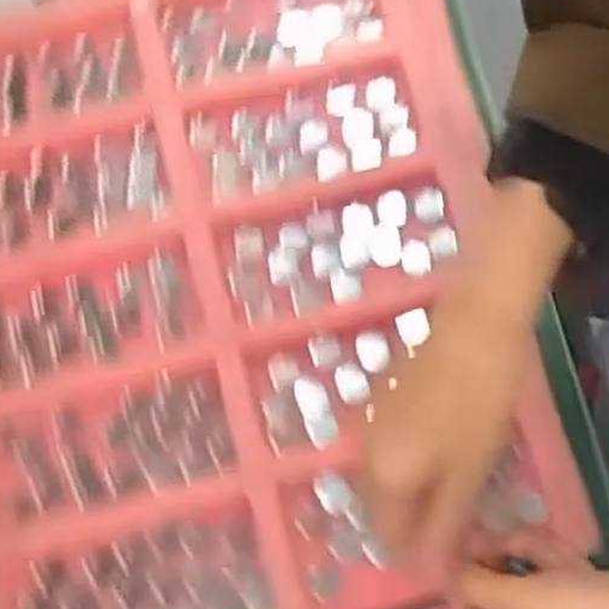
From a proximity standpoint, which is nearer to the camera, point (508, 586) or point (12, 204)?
point (508, 586)

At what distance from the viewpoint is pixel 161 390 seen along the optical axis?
55.8cm

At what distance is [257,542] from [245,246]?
6.96 inches

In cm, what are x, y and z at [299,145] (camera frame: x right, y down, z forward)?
(-0.2, -10.0, 61.7)

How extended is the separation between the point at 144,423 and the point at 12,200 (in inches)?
6.77

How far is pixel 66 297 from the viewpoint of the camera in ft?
1.919

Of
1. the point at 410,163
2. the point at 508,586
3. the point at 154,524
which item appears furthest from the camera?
the point at 410,163

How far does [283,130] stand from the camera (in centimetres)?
61.6

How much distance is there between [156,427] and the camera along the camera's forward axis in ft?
1.827

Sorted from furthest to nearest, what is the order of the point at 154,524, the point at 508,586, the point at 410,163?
1. the point at 410,163
2. the point at 154,524
3. the point at 508,586

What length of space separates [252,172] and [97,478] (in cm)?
21.1

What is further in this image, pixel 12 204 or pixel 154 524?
pixel 12 204

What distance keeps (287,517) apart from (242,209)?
19.1 cm

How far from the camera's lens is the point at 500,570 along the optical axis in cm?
40.5

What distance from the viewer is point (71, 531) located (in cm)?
52.3

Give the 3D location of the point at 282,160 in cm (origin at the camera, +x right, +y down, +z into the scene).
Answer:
(-1.2, -9.0, 61.1)

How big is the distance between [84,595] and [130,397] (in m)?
0.114

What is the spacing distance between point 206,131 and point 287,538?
26.8 cm

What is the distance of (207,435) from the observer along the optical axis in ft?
1.798

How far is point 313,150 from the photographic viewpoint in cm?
61.6

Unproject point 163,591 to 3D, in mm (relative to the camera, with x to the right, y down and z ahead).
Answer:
(-77, 159, 522)

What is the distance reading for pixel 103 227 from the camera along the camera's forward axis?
1.937 feet
